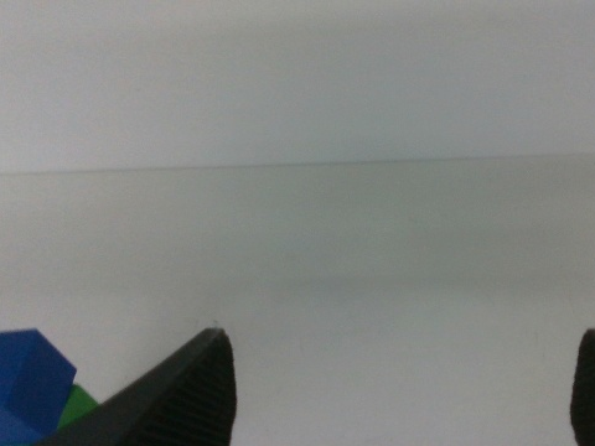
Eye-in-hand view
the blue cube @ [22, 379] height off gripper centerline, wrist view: down 13 cm
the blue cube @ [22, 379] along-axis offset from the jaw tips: 17 cm
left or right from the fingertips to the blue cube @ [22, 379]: left
